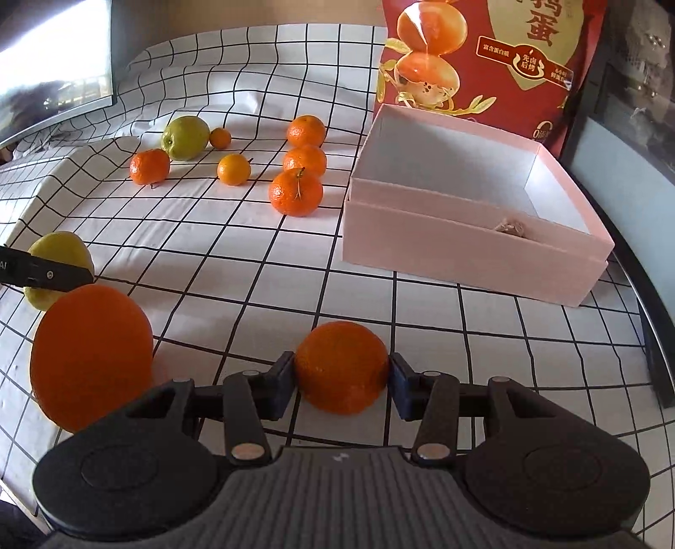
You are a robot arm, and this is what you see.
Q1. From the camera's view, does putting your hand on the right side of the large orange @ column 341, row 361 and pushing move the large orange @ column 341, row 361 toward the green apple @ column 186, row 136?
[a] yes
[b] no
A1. a

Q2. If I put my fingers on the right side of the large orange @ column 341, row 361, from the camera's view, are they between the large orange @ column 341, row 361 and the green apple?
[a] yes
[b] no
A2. b

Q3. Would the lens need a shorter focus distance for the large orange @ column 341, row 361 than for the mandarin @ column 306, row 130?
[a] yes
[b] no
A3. a

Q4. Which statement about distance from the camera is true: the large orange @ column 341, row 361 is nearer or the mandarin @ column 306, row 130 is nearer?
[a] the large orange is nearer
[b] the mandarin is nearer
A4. a

